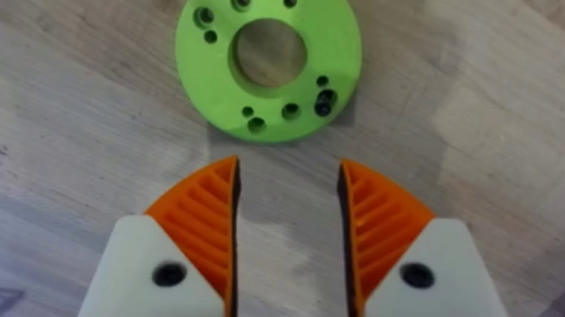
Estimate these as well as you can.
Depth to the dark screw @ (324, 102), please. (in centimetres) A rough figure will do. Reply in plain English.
Around 22 centimetres.
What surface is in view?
A wooden surface
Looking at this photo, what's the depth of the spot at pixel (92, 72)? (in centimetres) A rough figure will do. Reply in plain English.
That's 24 centimetres.
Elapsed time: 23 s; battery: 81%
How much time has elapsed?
The elapsed time is 23 seconds.
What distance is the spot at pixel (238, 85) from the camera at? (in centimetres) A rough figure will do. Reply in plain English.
I'd say 22 centimetres.
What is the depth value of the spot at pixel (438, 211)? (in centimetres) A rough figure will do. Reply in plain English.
Somewhere near 27 centimetres.
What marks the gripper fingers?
The orange gripper fingers have a row of parallel ridges.
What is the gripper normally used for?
Grasping and holding objects
